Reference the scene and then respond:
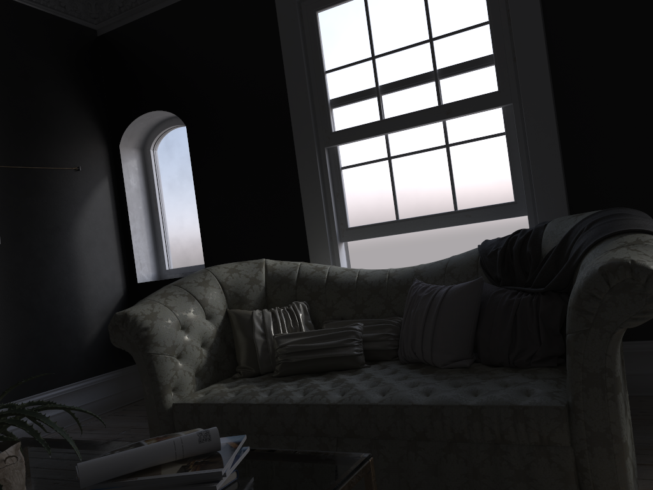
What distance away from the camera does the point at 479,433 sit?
226cm

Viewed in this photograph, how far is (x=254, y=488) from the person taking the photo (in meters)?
1.34

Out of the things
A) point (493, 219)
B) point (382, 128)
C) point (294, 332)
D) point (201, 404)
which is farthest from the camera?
point (382, 128)

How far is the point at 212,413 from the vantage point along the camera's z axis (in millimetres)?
2901

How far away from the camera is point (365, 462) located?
1427 mm

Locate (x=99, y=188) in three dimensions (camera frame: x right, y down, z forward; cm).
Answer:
(-209, -62, 519)

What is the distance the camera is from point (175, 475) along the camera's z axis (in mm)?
1279

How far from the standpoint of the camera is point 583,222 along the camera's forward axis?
2.62 metres

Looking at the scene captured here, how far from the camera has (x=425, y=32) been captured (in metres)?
3.85

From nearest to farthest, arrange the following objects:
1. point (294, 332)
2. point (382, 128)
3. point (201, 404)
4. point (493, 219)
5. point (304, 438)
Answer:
point (304, 438) → point (201, 404) → point (294, 332) → point (493, 219) → point (382, 128)

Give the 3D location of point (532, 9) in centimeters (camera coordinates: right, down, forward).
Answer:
(127, -152, 349)

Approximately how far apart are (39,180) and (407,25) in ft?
10.4

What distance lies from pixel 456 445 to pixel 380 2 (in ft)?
10.1

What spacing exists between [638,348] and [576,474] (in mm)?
1658

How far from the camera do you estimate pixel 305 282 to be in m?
3.71

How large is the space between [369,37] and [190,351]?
2500 millimetres

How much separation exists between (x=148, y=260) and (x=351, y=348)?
306 centimetres

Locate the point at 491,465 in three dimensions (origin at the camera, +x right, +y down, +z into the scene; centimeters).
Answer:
(65, 83, 224)

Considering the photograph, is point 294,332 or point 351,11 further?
point 351,11

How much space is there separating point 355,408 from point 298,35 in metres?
2.92

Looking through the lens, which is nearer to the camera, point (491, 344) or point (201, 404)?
point (491, 344)

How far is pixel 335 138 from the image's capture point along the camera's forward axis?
418 centimetres

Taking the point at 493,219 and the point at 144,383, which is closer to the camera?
the point at 144,383
